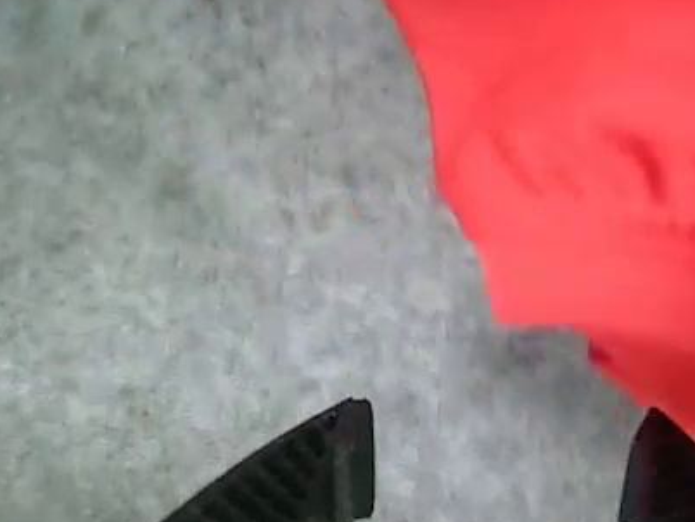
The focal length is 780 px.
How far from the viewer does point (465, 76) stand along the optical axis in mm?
131

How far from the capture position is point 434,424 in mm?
164

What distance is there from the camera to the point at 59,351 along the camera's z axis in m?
0.169

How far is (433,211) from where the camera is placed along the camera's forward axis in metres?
0.144

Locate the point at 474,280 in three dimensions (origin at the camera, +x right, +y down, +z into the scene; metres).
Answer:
(0.024, 0.004, 0.148)

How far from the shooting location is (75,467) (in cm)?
18.2

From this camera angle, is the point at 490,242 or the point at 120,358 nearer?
the point at 490,242

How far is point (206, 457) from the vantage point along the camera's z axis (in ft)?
0.578

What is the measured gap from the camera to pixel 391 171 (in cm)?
14.2

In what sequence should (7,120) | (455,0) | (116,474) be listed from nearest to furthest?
(455,0), (7,120), (116,474)

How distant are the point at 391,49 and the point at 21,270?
86 mm

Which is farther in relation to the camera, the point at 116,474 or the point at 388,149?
the point at 116,474

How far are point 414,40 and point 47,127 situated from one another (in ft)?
0.225

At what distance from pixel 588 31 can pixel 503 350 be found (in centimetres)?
6.3

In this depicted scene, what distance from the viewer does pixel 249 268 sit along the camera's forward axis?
0.506 feet

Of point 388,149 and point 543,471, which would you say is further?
point 543,471

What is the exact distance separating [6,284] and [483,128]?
0.100m

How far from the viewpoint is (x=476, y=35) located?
12.8cm

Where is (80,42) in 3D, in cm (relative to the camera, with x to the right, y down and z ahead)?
(-4.6, -3.7, 14.2)

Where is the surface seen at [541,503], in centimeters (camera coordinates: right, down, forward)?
(4.3, 5.4, 16.9)

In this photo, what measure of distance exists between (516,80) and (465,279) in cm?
3.9

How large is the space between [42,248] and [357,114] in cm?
6.8

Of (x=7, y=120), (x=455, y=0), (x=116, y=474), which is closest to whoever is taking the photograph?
(x=455, y=0)
